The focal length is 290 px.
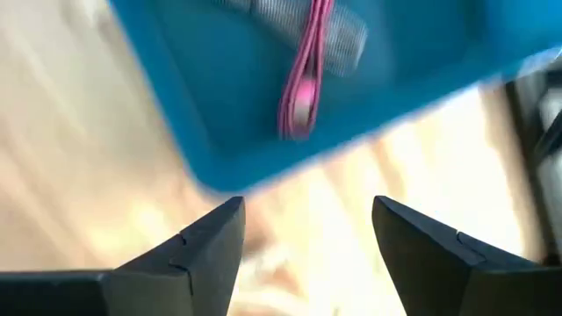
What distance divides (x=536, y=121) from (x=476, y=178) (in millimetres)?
70

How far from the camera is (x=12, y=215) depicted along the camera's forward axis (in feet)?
0.599

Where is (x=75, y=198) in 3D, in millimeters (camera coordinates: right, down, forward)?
(-142, 27, 190)

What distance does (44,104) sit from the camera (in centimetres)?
17.7

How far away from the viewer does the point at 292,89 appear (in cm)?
19.0

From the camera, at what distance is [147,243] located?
0.675 feet

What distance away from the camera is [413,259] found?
0.078 metres

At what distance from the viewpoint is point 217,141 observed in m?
0.204

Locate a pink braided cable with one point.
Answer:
(303, 74)

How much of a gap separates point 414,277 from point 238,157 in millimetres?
153

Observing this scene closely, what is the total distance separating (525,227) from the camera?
11.22 inches

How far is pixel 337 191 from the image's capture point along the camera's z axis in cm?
23.4

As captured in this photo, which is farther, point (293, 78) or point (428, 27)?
point (428, 27)

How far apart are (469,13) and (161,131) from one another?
0.257 meters

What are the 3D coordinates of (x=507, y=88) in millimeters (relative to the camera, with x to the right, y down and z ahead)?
(195, -62, 250)

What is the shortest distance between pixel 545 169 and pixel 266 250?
0.883ft

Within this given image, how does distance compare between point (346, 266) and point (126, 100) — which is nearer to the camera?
point (126, 100)

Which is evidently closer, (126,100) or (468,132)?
(126,100)
